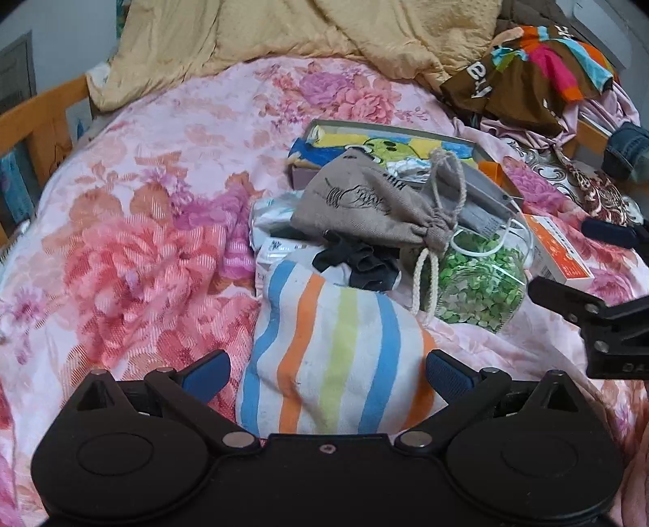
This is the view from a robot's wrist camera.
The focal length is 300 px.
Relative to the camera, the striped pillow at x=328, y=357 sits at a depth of 15 cm.
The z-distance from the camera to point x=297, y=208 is 27 cm.
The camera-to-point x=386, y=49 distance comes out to 59 cm.
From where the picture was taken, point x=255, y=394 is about 16 cm away.
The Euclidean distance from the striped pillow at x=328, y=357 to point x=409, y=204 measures 15 cm.
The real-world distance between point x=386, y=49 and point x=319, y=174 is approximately 59 cm.
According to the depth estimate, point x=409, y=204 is 24 cm from the camera.
